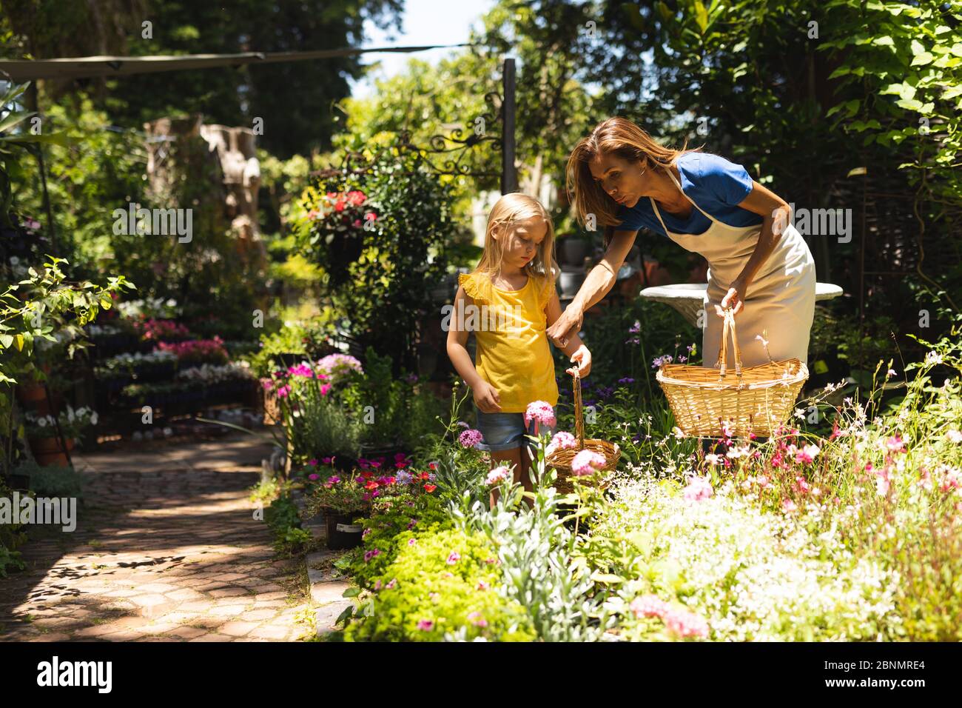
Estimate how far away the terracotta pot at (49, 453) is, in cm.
597.3
